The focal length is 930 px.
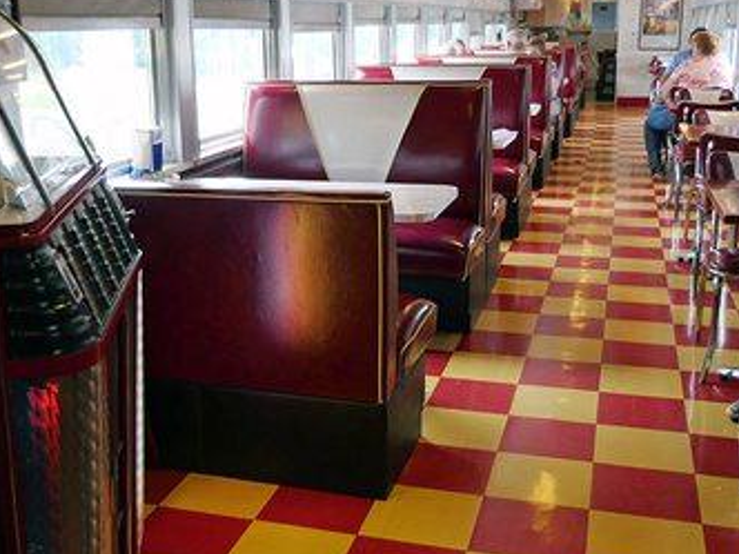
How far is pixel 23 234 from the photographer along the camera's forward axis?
5.58 feet

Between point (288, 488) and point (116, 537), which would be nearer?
point (116, 537)

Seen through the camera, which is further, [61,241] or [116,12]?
[116,12]

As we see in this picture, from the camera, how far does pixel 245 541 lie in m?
3.07

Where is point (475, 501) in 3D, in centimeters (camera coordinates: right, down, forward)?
(37, 79, 333)

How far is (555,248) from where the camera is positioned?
699 centimetres

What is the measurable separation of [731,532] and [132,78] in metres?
3.70

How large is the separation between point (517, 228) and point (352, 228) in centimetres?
432

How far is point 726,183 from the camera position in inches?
188

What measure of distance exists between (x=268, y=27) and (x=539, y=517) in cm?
463

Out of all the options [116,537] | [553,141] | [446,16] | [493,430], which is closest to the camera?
[116,537]

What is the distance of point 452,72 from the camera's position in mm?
7588

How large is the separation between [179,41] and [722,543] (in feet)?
12.2

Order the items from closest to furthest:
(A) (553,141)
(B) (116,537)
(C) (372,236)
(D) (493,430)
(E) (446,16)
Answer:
(B) (116,537) → (C) (372,236) → (D) (493,430) → (A) (553,141) → (E) (446,16)

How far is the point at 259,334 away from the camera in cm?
332

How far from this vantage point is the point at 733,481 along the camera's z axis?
3.48 metres

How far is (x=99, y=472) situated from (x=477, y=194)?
3.44m

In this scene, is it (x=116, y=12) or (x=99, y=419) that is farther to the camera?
(x=116, y=12)

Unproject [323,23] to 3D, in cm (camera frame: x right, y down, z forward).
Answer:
(-40, -224, 806)

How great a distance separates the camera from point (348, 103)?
16.6 feet

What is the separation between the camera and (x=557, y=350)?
4.84 metres

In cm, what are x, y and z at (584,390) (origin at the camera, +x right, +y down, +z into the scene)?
(99, 52, 433)

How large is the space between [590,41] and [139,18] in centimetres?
1649
